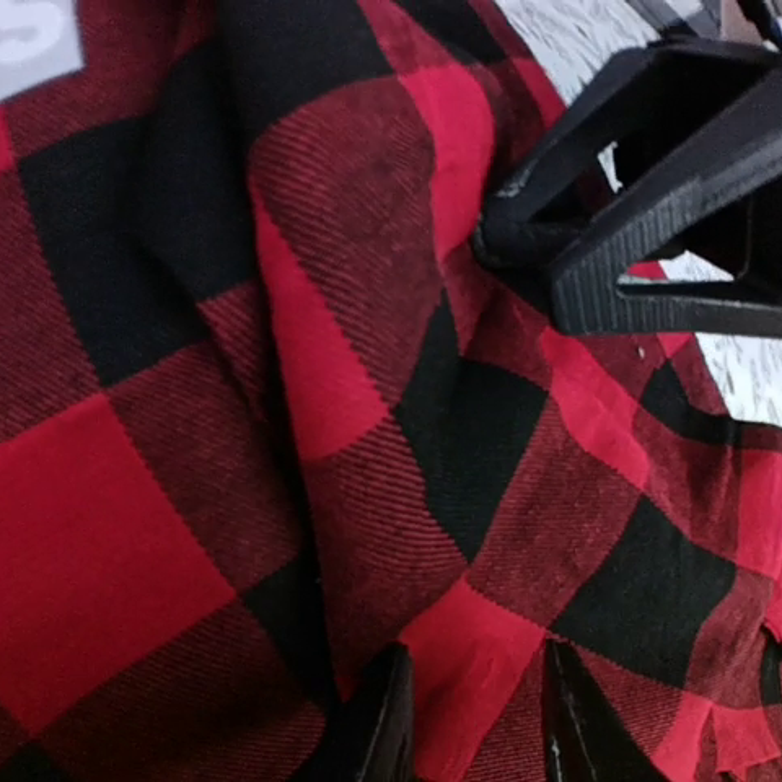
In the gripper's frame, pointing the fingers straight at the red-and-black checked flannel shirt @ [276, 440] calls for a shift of 0.034 m to the left and 0.041 m up.
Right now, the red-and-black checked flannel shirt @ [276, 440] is 0.054 m from the gripper tips.
